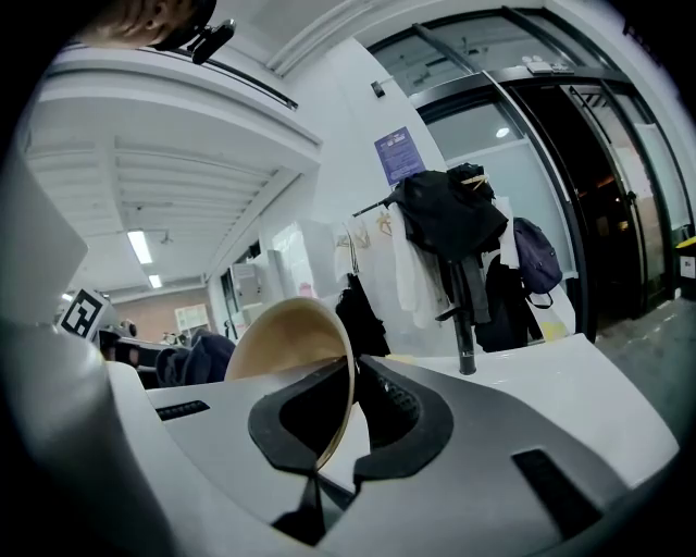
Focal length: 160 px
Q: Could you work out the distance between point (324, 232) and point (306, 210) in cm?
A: 45.0
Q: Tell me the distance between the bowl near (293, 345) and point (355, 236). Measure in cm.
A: 101.0
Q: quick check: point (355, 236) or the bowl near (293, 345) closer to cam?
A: bowl near (293, 345)
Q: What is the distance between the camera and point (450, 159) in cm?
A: 120.3
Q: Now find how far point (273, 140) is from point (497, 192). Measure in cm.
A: 192.1
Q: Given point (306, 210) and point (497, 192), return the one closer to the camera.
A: point (497, 192)
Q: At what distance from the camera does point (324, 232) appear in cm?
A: 143.5
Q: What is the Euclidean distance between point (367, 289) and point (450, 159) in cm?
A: 144.4
